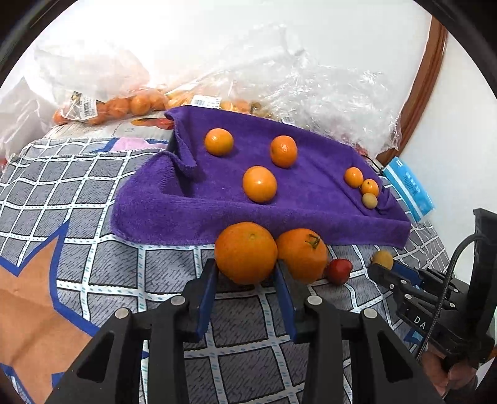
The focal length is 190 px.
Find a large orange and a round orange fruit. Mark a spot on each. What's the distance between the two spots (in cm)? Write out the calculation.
Large orange: at (245, 253), depth ≈ 10.3 cm
Round orange fruit: at (259, 181), depth ≈ 16.8 cm
Gap across the image ≈ 5.2 cm
Depth gap = 16.8 - 10.3 = 6.5 cm
Distance = sqrt(gap across the image^2 + depth gap^2) = sqrt(5.2^2 + 6.5^2) = 8.3 cm
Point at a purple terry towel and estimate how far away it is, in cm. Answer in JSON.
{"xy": [182, 198], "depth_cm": 11.9}
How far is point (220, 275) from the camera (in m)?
0.130
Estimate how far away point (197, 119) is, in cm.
24.3
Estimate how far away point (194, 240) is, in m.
0.135
